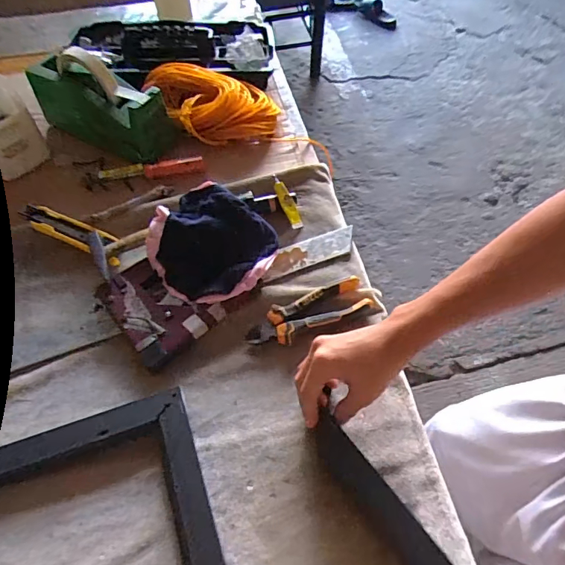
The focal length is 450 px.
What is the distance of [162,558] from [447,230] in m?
1.549

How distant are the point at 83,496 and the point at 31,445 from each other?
7.1 centimetres

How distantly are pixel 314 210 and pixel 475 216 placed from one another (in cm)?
131.8

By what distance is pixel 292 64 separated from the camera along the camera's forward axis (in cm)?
225.8

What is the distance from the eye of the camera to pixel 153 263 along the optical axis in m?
0.544

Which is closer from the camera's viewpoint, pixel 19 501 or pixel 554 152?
pixel 19 501

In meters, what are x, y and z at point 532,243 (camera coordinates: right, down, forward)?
(0.205, -0.032, 0.370)

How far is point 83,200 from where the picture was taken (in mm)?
647

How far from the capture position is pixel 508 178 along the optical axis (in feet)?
6.081

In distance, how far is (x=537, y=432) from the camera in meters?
0.440

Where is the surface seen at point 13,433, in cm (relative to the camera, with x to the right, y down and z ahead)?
(-27.6, 15.5, 46.3)

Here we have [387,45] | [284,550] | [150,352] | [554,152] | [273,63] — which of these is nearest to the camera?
[284,550]

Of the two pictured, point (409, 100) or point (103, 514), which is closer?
point (103, 514)

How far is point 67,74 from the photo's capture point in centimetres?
64.0

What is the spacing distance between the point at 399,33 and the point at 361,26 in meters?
0.210

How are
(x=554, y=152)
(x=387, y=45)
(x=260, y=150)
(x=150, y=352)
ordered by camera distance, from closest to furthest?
(x=150, y=352), (x=260, y=150), (x=554, y=152), (x=387, y=45)

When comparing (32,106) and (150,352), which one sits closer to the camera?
(150,352)

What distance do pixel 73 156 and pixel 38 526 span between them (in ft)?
1.673

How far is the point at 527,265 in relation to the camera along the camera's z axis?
37.3cm

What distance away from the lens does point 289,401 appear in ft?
1.598

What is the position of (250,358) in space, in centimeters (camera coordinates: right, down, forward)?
(-3.6, 8.6, 51.2)

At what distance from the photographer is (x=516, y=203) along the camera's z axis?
177.2cm
